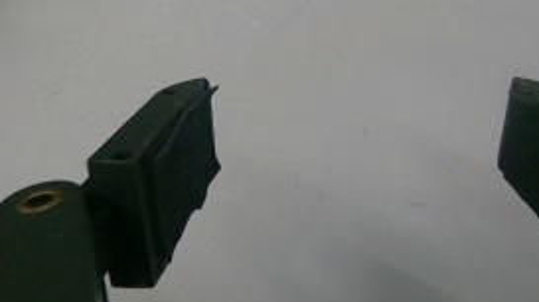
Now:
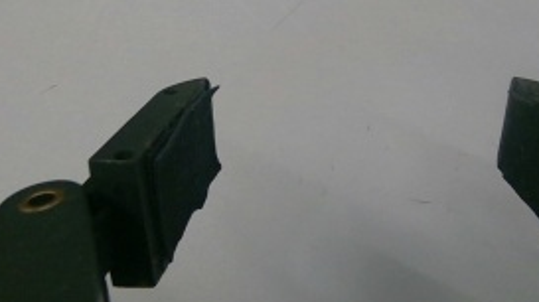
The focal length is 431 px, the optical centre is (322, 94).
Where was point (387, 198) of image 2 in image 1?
[385, 200]
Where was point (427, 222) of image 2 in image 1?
[424, 223]
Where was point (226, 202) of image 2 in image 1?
[224, 204]
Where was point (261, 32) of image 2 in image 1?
[260, 37]
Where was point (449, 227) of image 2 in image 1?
[446, 229]
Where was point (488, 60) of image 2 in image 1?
[485, 63]
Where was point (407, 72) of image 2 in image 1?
[405, 75]
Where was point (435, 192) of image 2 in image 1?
[432, 194]
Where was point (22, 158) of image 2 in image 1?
[22, 162]
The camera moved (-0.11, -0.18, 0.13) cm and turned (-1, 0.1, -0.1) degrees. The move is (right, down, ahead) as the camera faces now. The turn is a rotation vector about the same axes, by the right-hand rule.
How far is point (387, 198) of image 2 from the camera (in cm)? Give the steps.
Same point in image 1: (385, 200)
Lens distortion: small
Without the rotation = (385, 200) rotated by (1, -0.1, 0.1) degrees = (384, 192)
Shift in y = 192 - 198 = -6 px, too small to triangulate
Depth: about 14.7 cm
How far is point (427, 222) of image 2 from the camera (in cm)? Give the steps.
Same point in image 1: (424, 223)
Lens distortion: small
Without the rotation = (424, 223) rotated by (1, -0.1, 0.1) degrees = (422, 215)
Shift in y = 215 - 222 = -7 px, too small to triangulate
Depth: about 13.9 cm
